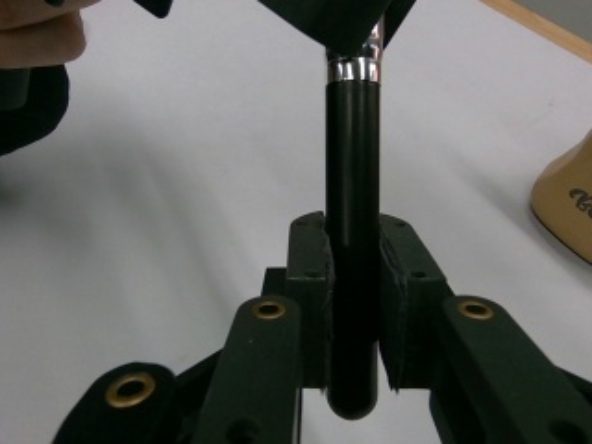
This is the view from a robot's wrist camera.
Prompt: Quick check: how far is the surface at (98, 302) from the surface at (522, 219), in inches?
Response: It comes to 9.3 inches.

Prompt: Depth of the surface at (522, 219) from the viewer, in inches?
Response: The depth is 9.3 inches.

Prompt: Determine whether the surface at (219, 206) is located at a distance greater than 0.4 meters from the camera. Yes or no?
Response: No.

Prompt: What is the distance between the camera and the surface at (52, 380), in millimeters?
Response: Roughly 166 millimeters.

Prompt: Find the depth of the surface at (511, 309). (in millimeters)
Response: Somewhere near 197 millimeters.

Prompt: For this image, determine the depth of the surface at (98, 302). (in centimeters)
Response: Depth: 18.9 centimeters.

